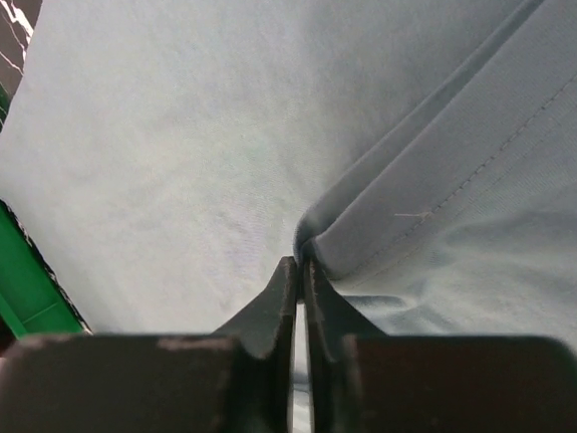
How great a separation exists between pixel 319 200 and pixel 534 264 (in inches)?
3.02

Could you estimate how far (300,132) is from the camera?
0.153 meters

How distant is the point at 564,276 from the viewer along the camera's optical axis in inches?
4.52

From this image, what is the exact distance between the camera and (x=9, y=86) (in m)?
0.313

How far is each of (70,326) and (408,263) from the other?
19.04 inches

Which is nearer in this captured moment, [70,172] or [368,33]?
[368,33]

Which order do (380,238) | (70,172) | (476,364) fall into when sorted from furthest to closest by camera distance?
(70,172), (380,238), (476,364)

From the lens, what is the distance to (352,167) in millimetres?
143

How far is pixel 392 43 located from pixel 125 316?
1.147 ft

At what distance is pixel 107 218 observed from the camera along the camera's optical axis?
0.995ft

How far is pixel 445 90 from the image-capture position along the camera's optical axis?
0.113 metres

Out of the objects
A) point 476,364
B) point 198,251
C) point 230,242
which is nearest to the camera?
point 476,364

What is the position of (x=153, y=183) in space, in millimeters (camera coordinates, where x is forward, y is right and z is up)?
(239, -81, 20)

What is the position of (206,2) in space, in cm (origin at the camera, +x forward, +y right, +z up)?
(15.5, -3.2, 8.4)

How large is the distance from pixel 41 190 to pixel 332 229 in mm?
331

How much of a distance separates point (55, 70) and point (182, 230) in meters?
0.133

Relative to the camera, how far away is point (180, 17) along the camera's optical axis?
16.8cm

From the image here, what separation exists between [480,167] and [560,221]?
0.027 metres

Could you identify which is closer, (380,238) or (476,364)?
(476,364)

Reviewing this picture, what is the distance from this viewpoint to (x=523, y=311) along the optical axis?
127 mm

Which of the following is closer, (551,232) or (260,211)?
(551,232)

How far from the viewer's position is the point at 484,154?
114mm

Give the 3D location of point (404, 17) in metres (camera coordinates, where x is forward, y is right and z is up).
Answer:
(0.112, 0.034, 0.058)
